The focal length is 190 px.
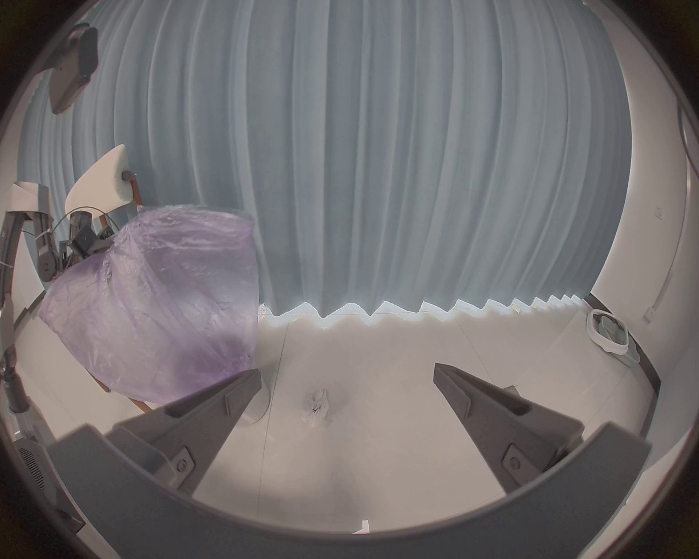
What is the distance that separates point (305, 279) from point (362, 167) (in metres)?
0.48

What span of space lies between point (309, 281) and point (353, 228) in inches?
10.93

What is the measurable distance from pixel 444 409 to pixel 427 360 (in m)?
0.19

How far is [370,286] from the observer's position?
2.446 feet

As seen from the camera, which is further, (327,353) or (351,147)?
(327,353)

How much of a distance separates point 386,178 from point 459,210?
288 millimetres

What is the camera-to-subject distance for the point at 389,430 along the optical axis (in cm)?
43.6

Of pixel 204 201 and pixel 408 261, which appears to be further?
pixel 408 261

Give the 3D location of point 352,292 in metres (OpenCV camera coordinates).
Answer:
(0.019, 0.050, 0.833)

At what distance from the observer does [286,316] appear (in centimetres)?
82.5

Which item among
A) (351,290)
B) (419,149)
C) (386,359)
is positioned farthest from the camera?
(351,290)

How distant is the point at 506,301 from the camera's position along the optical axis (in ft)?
2.62

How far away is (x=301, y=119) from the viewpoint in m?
0.43

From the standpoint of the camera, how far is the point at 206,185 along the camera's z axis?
47.6 cm

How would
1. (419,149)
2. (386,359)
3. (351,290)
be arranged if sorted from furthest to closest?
(351,290), (386,359), (419,149)

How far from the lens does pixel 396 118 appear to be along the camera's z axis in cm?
41.1

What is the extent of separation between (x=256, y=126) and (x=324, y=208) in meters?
0.32

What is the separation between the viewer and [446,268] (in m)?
0.71

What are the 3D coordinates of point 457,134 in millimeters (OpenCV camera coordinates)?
(330, -441, 431)

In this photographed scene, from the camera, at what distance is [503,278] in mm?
737

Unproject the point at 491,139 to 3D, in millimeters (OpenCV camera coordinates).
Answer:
(463, -455, 429)

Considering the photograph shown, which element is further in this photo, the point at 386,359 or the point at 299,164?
the point at 386,359

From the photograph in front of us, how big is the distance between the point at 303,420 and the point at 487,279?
908mm
